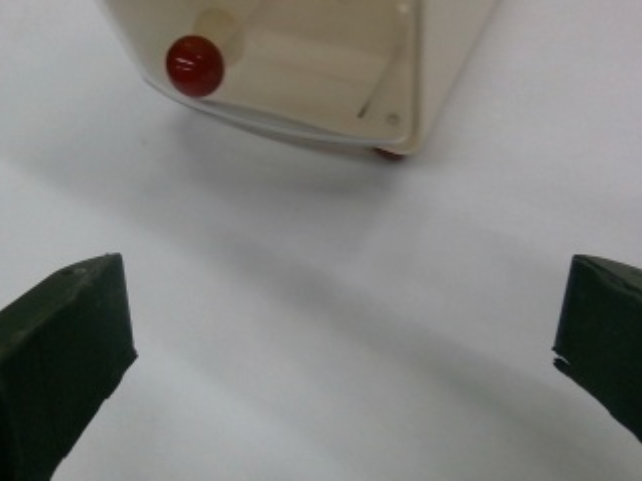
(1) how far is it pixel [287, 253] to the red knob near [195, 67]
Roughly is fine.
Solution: 69 mm.
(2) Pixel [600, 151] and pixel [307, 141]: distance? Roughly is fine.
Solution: 109 mm.
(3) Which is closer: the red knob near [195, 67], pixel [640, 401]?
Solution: Pixel [640, 401].
